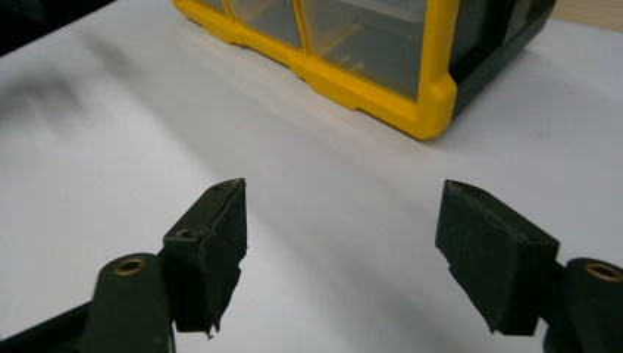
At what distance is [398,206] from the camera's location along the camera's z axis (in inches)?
8.14

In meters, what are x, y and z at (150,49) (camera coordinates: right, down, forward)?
(-0.204, -0.161, 0.404)

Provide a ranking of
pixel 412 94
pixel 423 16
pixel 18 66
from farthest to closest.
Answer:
pixel 18 66
pixel 412 94
pixel 423 16

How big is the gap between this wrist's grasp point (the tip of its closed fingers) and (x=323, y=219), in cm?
10.2

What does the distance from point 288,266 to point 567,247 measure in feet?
0.526

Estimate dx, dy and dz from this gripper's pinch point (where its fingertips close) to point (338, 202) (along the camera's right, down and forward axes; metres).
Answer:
(0.010, 0.011, 0.105)

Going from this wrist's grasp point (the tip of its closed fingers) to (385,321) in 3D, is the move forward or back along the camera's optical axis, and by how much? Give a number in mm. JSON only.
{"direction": "forward", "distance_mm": 56}

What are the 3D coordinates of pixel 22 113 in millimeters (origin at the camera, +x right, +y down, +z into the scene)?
(-335, -72, 368)

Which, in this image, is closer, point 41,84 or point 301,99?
point 301,99

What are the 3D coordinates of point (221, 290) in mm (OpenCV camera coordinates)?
(-22, 28, 78)

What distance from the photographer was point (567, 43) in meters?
0.275

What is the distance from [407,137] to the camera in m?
0.240

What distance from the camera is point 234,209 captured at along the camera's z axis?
0.087 meters

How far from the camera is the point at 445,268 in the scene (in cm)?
17.9

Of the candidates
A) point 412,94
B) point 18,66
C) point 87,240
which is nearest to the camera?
point 412,94

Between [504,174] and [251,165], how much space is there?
7.07 inches

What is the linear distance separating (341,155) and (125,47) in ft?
1.172

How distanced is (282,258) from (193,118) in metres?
0.174

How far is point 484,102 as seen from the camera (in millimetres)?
251

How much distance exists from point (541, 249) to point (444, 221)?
0.106ft

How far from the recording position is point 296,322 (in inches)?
6.96

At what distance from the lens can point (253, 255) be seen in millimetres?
206

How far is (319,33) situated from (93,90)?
0.946 feet

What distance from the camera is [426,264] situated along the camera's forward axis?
0.598 ft

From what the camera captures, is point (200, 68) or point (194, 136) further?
point (200, 68)

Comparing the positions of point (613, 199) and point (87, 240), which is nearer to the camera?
point (613, 199)

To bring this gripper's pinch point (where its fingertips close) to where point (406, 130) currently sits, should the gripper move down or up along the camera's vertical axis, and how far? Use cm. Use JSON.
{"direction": "up", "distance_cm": 4.0}
